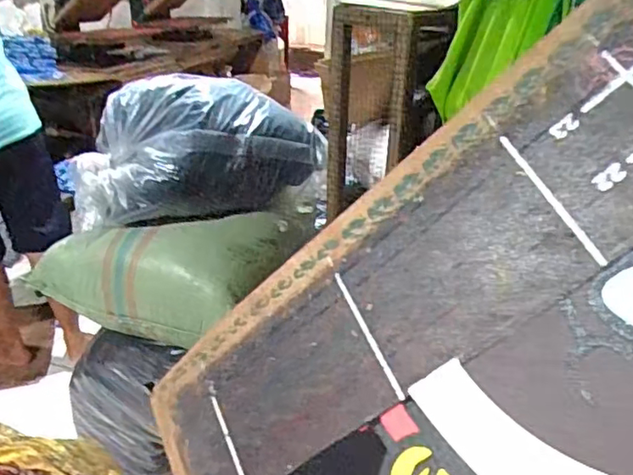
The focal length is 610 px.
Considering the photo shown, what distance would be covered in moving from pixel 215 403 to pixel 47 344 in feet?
7.90

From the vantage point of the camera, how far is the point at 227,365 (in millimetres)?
331

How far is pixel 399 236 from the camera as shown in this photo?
284 millimetres

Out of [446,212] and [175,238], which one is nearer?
[446,212]

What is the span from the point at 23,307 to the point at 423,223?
241.2 centimetres

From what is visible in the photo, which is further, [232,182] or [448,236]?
[232,182]

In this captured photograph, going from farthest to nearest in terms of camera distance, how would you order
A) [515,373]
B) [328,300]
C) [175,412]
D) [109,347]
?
1. [109,347]
2. [175,412]
3. [328,300]
4. [515,373]

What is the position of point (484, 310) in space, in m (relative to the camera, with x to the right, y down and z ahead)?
(0.070, 0.030, 0.252)

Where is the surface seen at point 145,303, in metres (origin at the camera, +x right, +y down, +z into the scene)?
(-0.387, 0.149, 1.385)

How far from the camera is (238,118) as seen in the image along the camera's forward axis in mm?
1436

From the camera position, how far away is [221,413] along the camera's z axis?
1.069 feet

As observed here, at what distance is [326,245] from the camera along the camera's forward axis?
1.002 ft

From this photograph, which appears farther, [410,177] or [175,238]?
[175,238]

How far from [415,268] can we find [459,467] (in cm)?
8.5

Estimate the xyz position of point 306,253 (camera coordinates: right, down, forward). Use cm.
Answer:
(-0.5, 0.8, 31.3)

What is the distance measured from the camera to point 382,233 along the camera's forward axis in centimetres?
29.0

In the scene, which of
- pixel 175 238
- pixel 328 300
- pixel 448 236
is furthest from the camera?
pixel 175 238

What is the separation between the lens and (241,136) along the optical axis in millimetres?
1416

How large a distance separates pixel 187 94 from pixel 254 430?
4.130 ft

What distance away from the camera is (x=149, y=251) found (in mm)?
1355

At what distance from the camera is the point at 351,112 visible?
1.47m

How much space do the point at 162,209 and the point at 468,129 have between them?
115.1 centimetres

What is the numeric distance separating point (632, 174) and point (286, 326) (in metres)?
0.17
